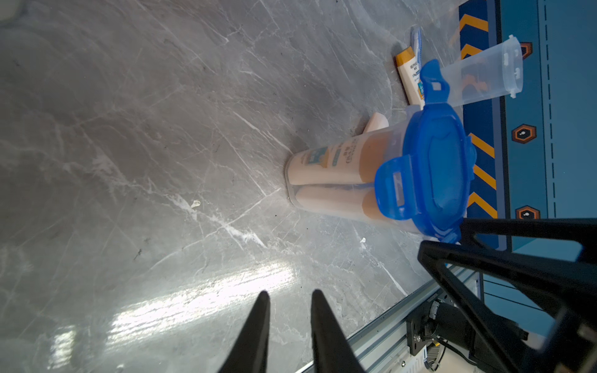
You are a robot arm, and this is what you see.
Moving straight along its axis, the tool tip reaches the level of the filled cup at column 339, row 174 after 9.8cm.
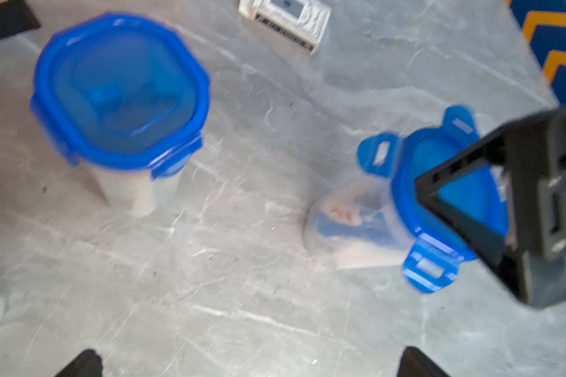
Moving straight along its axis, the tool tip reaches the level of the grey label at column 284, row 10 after 37.5cm.
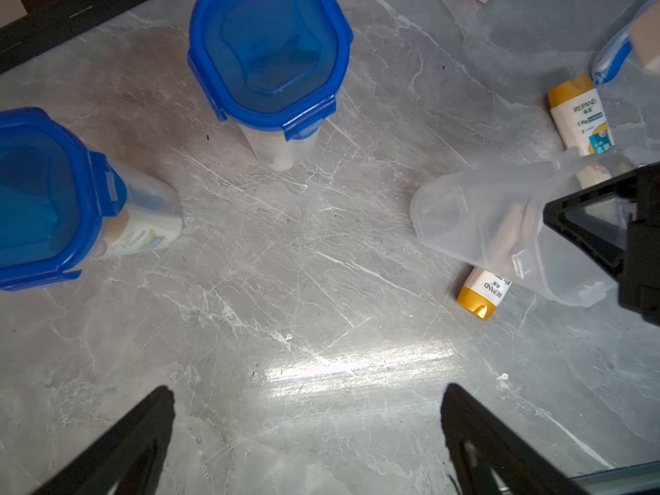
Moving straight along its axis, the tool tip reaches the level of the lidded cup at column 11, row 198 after 7.5cm.
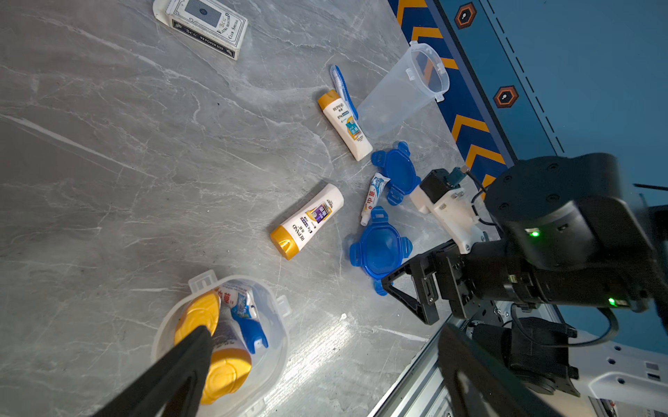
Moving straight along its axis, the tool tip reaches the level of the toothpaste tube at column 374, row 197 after 29.8cm.
